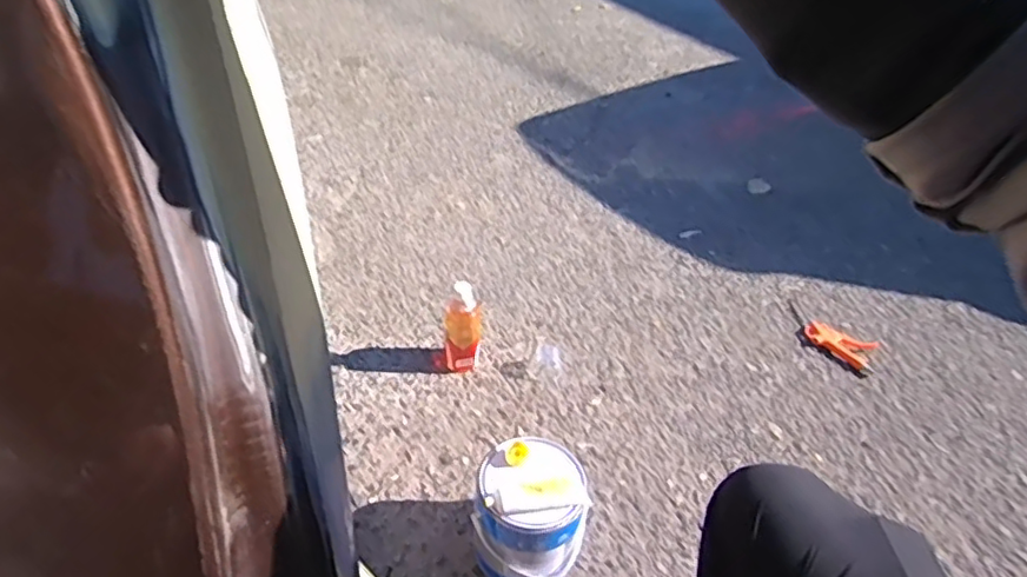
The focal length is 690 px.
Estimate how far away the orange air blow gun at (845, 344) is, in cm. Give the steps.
Edges: (803, 325), (873, 350)
True size: about 15.7 cm
Apparent size = sqrt((873 - 803)^2 + (350 - 325)^2) = 74 px
Distance = focal length * true size / apparent size = 690 * 15.7 / 74 = 146.4 cm
